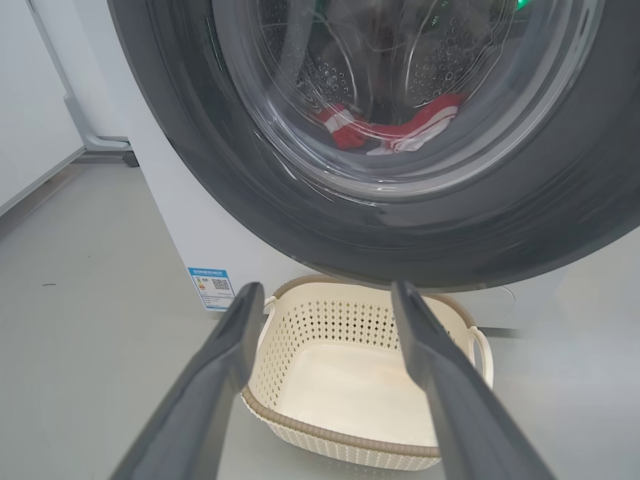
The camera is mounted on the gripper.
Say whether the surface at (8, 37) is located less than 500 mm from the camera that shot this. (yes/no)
No
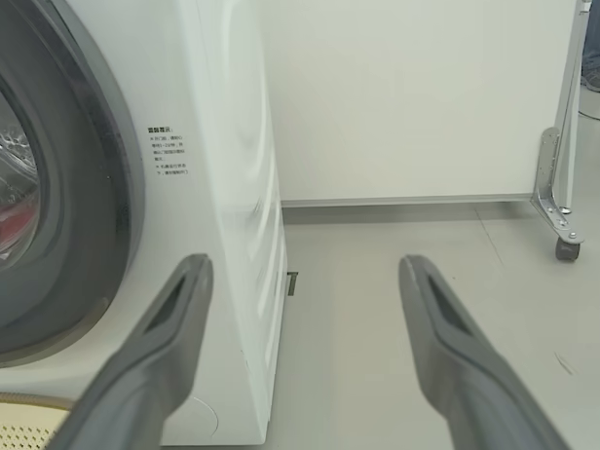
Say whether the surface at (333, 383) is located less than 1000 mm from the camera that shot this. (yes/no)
Yes
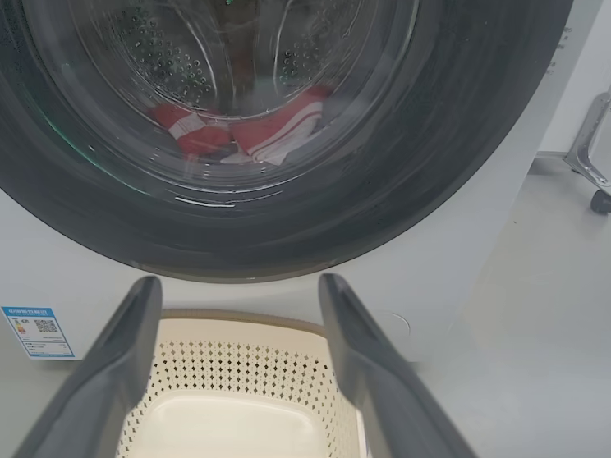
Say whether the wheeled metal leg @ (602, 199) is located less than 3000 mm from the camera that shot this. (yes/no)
Yes
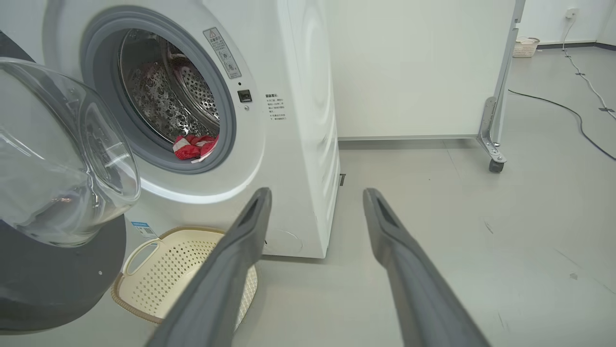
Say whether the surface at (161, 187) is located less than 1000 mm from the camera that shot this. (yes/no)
Yes
